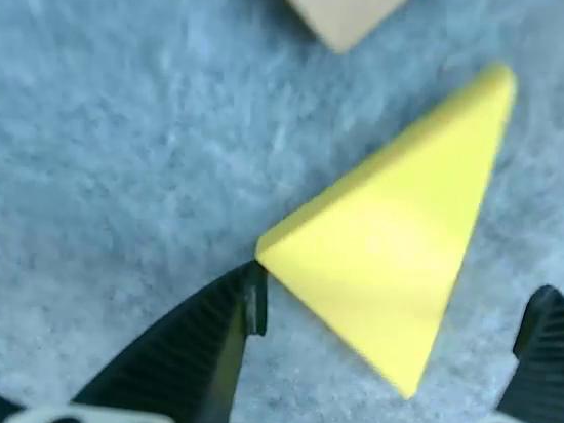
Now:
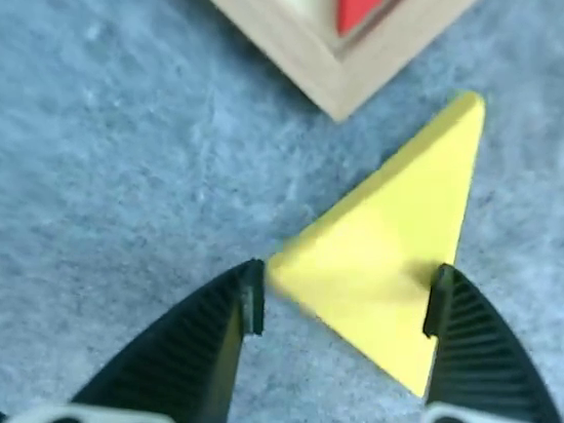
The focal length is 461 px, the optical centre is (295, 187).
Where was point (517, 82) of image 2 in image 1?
[559, 18]
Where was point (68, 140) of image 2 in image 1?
[11, 57]
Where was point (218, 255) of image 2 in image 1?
[191, 209]
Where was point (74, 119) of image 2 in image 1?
[18, 32]
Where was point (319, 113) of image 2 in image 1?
[316, 43]
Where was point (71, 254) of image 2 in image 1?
[18, 197]
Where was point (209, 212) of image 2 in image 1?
[181, 157]
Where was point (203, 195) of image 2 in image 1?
[174, 137]
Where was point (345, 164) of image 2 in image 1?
[342, 108]
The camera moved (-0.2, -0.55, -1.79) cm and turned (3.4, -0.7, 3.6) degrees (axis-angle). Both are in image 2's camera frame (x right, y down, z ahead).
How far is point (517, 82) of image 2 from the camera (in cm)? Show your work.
In image 1: (559, 18)
Lens distortion: small
With the camera's turn undone = (559, 18) rotated by (-3.4, 0.7, -3.6) degrees = (551, 31)
Shift in y = 31 - 82 = -51 px
Pixels from centre = 31 - 187 = -156 px
Depth = (focal length * move down - pixels from centre * move ahead) / shift = (461 * (-0.55) - (-156) * (-1.79)) / (-51) = (-253.55 - 279.24) / (-51) = -532.79 / (-51) = 10.4 cm
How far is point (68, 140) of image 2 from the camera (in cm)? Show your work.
In image 1: (11, 57)
Lens distortion: small
With the camera's turn undone = (11, 57) rotated by (-3.4, 0.7, -3.6) degrees = (16, 104)
Shift in x = 16 - 68 = -52 px
Pixels from centre = 16 - 295 = -279 px
Depth = (focal length * move right - pixels from centre * move ahead) / shift = (461 * (-0.2) - (-279) * (-1.79)) / (-52) = (-92.2 - 499.41) / (-52) = -591.61 / (-52) = 11.4 cm
